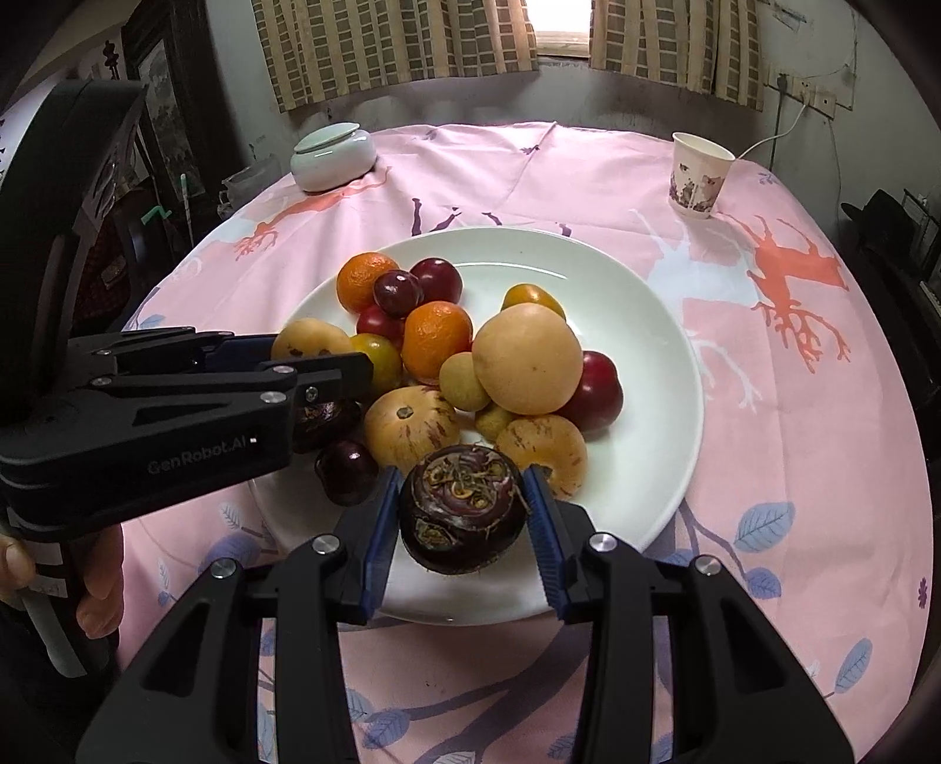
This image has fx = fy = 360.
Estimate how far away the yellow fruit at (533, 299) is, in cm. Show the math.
Actual size ≈ 3.1 cm
Edges: (505, 295), (559, 303)
Size in the image = √((559 - 505)² + (303 - 295)²) = 55 px
Distance from the camera = focal length · actual size / size in the image = 360 · 3.1 / 55 = 20.3 cm
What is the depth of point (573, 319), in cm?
22.7
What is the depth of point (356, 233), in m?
0.349
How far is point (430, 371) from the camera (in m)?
0.187
